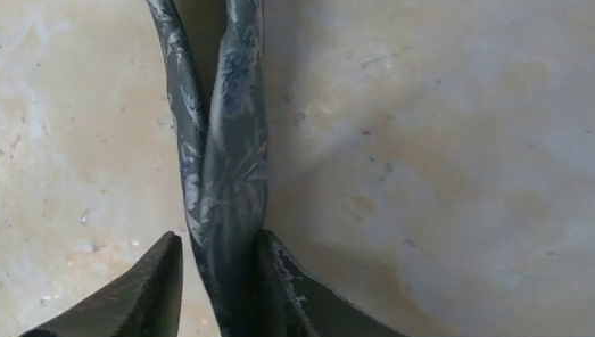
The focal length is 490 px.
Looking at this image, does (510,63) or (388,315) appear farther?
(388,315)

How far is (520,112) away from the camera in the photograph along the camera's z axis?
0.419ft

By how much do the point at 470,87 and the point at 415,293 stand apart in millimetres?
58

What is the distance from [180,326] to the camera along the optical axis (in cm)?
16.9

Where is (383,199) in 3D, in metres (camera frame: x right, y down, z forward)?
(0.023, 0.009, 0.141)

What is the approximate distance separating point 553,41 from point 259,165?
7.5 cm

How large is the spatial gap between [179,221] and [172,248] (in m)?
0.038

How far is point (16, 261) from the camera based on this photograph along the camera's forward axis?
18.4 cm

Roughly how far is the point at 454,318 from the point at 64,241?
136mm

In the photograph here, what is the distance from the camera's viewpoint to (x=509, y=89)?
0.127 m

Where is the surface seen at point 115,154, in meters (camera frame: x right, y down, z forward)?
(-0.062, -0.005, 0.161)

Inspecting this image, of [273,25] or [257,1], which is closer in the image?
[257,1]

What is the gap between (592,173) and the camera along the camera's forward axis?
0.127 metres

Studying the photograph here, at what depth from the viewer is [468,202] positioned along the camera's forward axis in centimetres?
13.5

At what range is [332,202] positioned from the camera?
145 mm

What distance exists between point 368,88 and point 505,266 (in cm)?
5.9

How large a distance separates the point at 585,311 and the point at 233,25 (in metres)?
0.114

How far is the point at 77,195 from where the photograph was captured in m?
0.169

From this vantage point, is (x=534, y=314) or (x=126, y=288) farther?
(x=534, y=314)

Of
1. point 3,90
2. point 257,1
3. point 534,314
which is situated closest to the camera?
point 257,1

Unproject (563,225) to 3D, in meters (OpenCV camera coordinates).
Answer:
(0.065, 0.014, 0.131)

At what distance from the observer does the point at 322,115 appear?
140 millimetres

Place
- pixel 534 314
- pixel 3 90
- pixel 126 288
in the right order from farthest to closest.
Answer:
pixel 3 90 > pixel 534 314 > pixel 126 288
